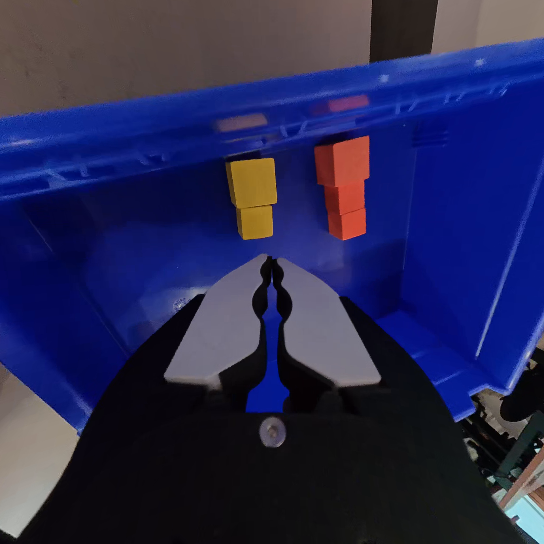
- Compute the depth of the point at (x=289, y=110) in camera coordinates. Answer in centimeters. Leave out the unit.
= 6.0
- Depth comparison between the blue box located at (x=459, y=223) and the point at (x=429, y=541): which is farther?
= blue box located at (x=459, y=223)
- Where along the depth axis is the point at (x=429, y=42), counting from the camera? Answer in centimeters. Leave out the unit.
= 15.1
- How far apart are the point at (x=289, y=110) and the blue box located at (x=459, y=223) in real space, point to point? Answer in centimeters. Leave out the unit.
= 17.2
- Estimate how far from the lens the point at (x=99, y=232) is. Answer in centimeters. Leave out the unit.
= 13.9
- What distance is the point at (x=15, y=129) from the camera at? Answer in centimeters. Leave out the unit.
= 4.2
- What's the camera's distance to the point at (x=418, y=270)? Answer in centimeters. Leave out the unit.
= 21.5
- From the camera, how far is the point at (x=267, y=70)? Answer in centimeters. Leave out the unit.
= 13.2
